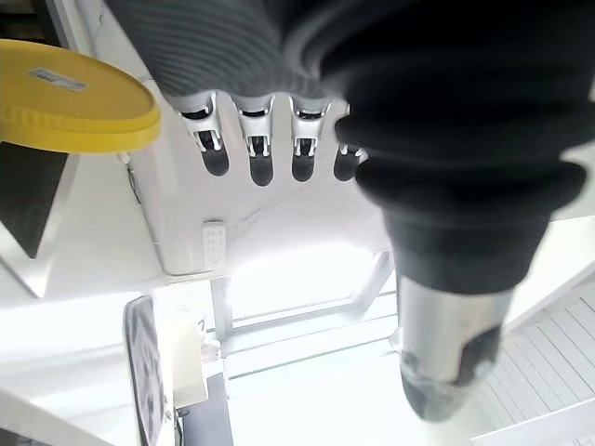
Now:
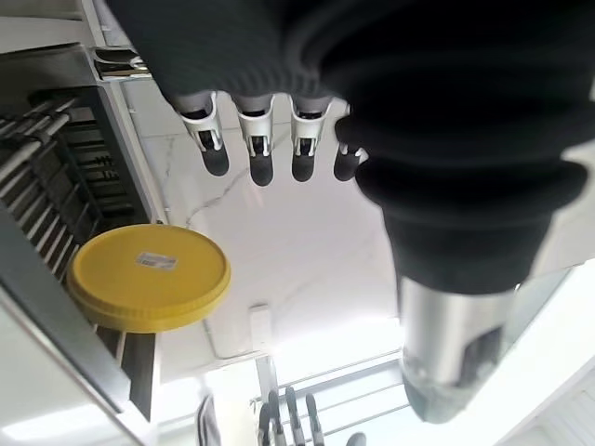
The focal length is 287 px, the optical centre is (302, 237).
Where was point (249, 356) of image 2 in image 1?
[202, 275]
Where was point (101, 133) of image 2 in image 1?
out of view
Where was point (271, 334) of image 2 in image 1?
[227, 255]
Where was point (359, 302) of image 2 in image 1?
[320, 233]
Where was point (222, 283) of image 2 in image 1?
[153, 124]
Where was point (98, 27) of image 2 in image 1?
out of view
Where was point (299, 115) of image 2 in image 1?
on the gripper
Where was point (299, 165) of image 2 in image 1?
on the gripper
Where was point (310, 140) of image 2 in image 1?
on the gripper
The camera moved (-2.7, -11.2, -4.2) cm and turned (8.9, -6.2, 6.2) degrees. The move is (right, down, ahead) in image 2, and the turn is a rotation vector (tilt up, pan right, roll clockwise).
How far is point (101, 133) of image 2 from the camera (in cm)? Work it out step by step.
Match in image 1: out of view, so can't triangulate
Depth ≈ 40.4 cm
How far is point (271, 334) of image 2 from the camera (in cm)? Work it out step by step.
Match in image 1: (227, 255)
Lens distortion: small
Without the rotation = (227, 255) rotated by (-8.9, 6.2, -6.2) degrees = (263, 306)
Parallax in y = 306 - 334 = -28 px
Pixels from centre = 306 - 237 = 69 px
Depth = (focal length · move down - pixels from centre · move ahead) / parallax = (287 · (-11.2) - 69 · (-4.2)) / (-28) = (-3214.4 - (-289.8)) / (-28) = -2924.6 / (-28) = 104.5 cm
